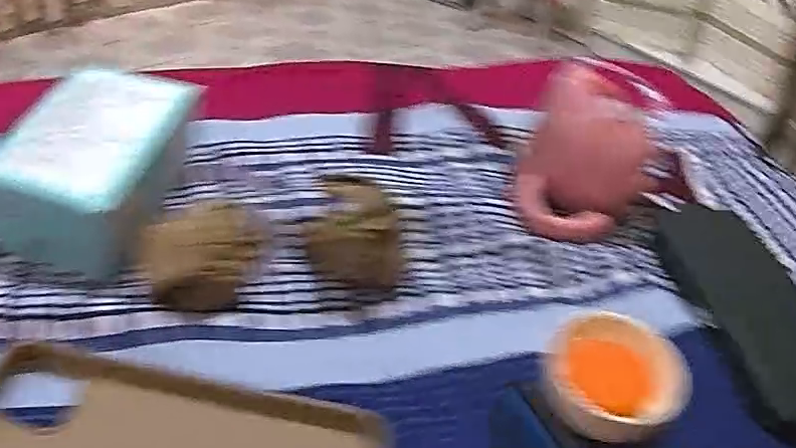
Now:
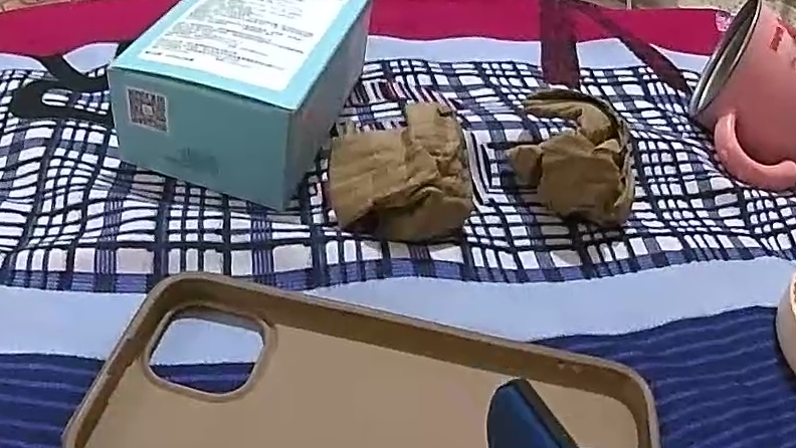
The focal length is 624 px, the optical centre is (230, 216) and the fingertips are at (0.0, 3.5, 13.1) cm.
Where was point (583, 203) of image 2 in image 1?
[355, 273]
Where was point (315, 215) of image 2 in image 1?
[133, 288]
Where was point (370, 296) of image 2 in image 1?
[163, 355]
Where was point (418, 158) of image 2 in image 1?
[198, 247]
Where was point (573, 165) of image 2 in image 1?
[341, 242]
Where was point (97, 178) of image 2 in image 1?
out of view
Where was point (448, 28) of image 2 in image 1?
[282, 106]
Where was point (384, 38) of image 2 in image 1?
[221, 121]
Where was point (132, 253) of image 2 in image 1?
out of view
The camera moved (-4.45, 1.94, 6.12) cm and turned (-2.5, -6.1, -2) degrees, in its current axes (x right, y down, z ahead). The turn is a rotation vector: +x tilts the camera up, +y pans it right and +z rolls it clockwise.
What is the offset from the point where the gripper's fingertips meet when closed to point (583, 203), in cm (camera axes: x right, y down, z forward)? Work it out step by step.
Same point in image 1: (355, 273)
Lens distortion: too large to triangulate
Depth by eye ≈ 19.3 cm
Right of the camera ≈ 12.4 cm
Down from the camera ≈ -0.5 cm
From the fingertips = (right, down, depth) - fingertips = (12.4, -0.5, 19.3) - (0.0, 3.5, 13.1) = (12.4, -4.0, 6.2) cm
If I closed now, would that point be between the fingertips? no
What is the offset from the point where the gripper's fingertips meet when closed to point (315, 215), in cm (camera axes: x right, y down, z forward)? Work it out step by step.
Same point in image 1: (133, 288)
Lens distortion: small
Without the rotation = (133, 288) rotated by (2.5, 6.1, 2) degrees = (198, 258)
Shift in x = 198 - 315 = -117 px
Pixels from centre = 198 - 230 = -32 px
Depth = (focal length × move right - pixels from centre × move ahead) / shift = (624 × (-4.45) - (-32) × 6.12) / (-117) = (-2776.8 - (-195.84)) / (-117) = -2580.96 / (-117) = 22.1 cm
Right of the camera = (x - centre x) × depth / focal length = (315 - 230) × 22.1 / 624 = 3.0 cm
Down from the camera = (y - centre y) × depth / focal length = (215 - 216) × 22.1 / 624 = 0.0 cm
From the fingertips = (right, down, depth) - fingertips = (3.0, 0.0, 22.1) - (0.0, 3.5, 13.1) = (3.0, -3.5, 9.0) cm
If I closed now, would that point be between the fingertips? no
